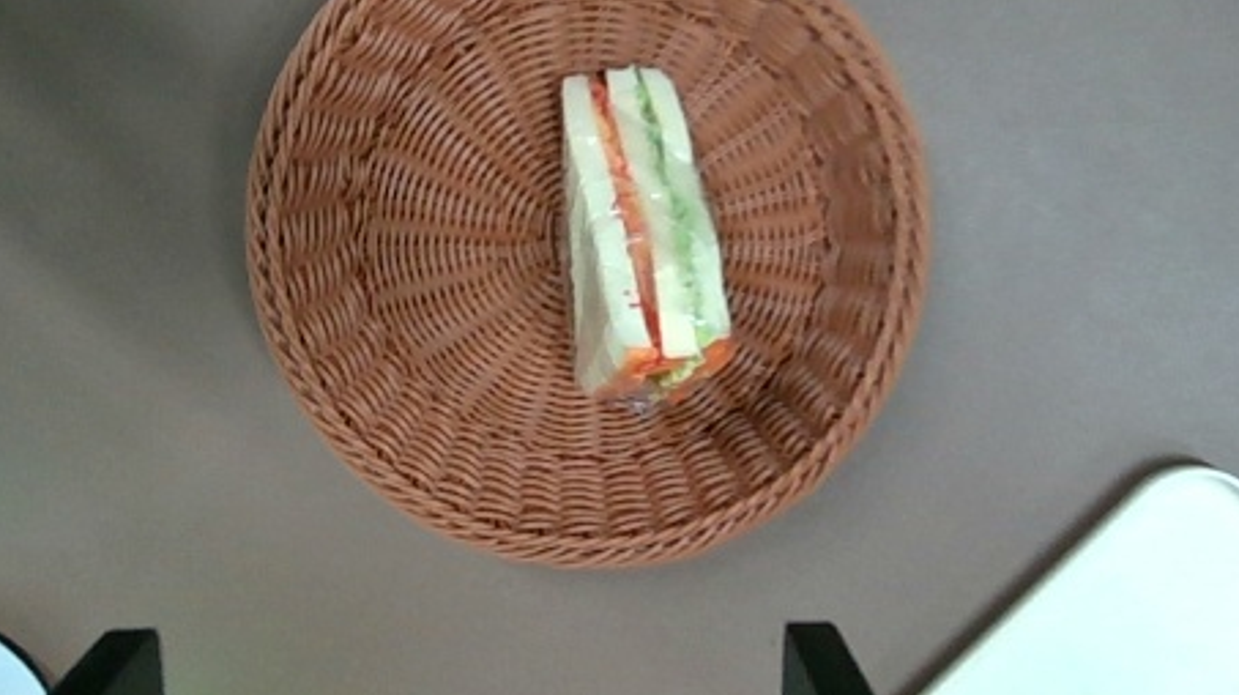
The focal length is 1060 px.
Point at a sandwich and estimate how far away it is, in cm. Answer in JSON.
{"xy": [638, 231], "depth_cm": 41.2}
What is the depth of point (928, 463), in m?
0.518
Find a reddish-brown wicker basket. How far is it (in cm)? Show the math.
Location: (408, 168)
Endpoints: (247, 225), (928, 225)
Size in pixels = 928 − 247 = 681 px
Physical size ≈ 29.1 cm
Depth = focal length × physical size / size in pixels = 1060 × 29.1 / 681 = 45.3 cm
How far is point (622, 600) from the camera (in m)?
0.543
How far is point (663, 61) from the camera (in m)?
0.478
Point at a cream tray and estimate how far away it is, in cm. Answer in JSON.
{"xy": [1226, 660], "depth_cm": 52.5}
